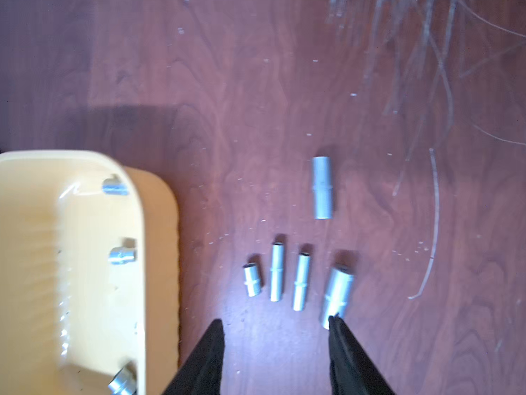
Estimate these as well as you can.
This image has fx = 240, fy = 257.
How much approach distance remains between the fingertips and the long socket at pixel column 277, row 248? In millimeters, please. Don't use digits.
One hundred one millimetres.
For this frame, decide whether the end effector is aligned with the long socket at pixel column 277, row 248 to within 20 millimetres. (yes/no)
No.
